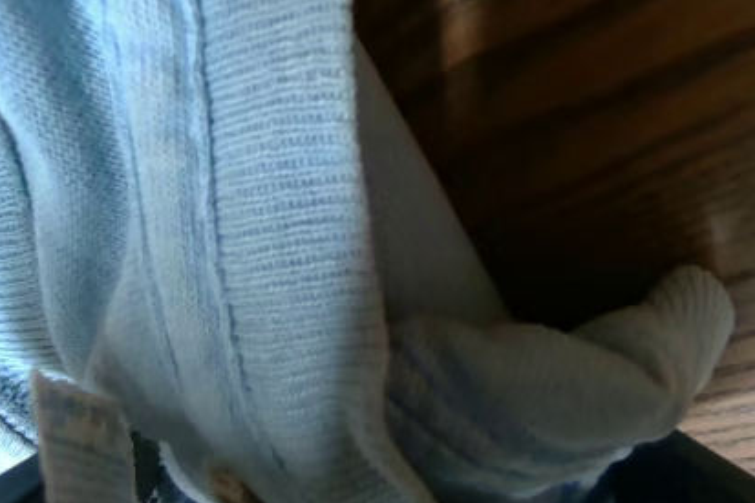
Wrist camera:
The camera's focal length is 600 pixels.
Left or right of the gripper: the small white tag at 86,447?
left
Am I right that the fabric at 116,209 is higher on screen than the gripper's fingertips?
yes
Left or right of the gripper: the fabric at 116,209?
left
